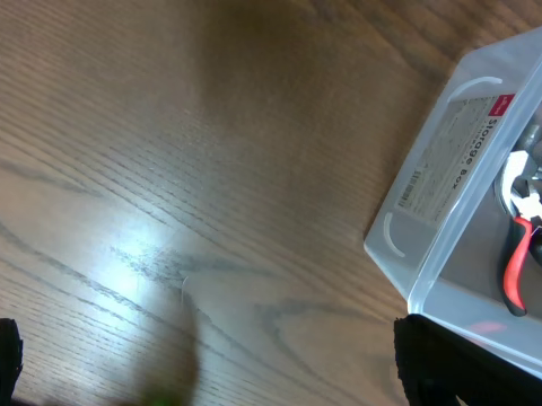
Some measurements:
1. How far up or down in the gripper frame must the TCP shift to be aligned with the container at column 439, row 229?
The gripper should go 0.023 meters down.
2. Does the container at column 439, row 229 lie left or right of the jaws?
Right, as far as I can tell.
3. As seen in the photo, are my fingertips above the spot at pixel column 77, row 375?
Yes.
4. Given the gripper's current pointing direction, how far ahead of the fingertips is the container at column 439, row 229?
0.094 meters.
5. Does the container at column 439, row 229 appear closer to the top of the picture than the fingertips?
Yes.
